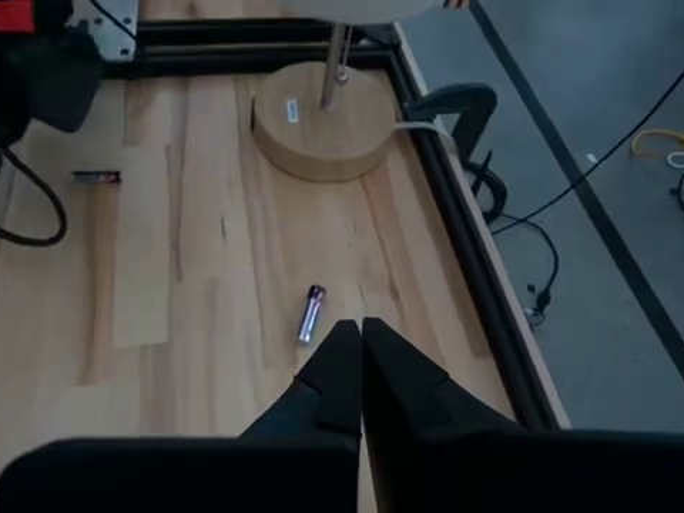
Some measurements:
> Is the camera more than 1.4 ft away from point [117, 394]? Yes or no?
no
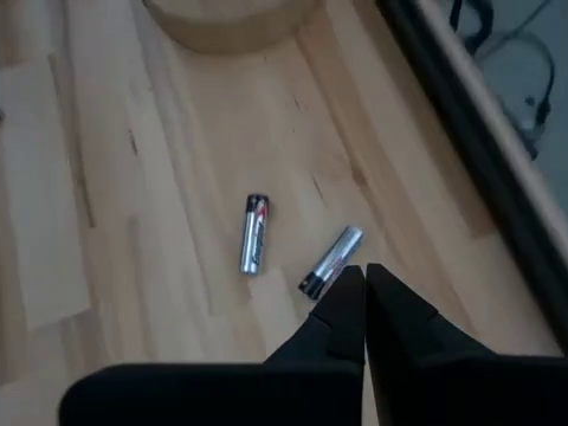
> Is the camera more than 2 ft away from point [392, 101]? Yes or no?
no
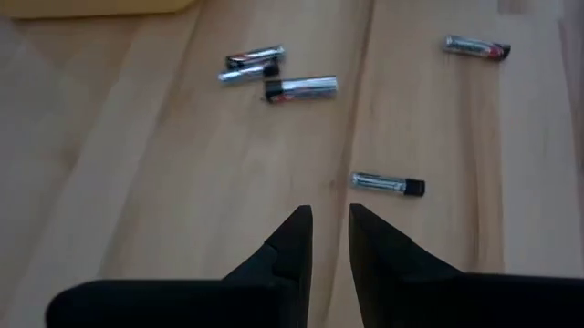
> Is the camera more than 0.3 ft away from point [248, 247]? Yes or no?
yes
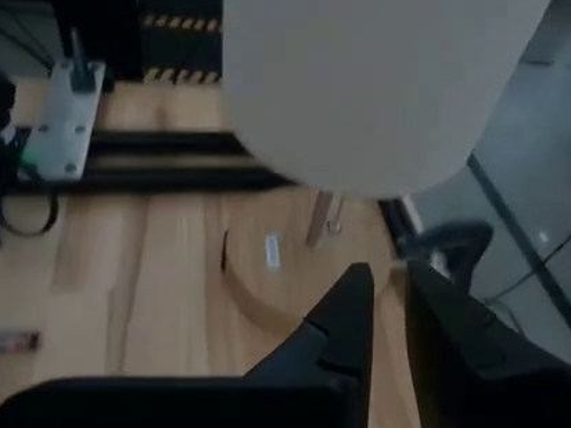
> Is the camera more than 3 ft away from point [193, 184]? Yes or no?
no
